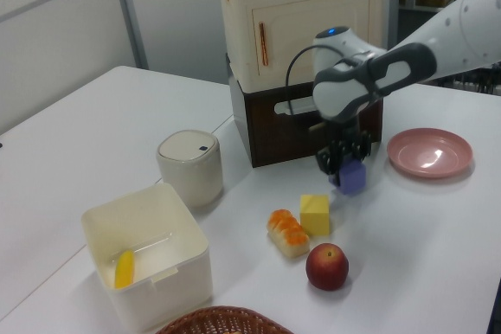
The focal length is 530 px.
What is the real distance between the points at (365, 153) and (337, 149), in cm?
8.6
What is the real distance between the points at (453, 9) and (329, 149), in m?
0.44
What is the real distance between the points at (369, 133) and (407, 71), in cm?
36.7
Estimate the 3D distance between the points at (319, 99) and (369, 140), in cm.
27.6
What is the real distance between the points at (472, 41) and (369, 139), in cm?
45.1
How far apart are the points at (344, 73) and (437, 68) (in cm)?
16.4
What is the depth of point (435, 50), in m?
0.78
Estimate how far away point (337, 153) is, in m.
1.13
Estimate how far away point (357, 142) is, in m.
1.15
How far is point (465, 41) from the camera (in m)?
0.75
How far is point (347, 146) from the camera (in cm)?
113.9
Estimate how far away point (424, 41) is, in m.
0.78
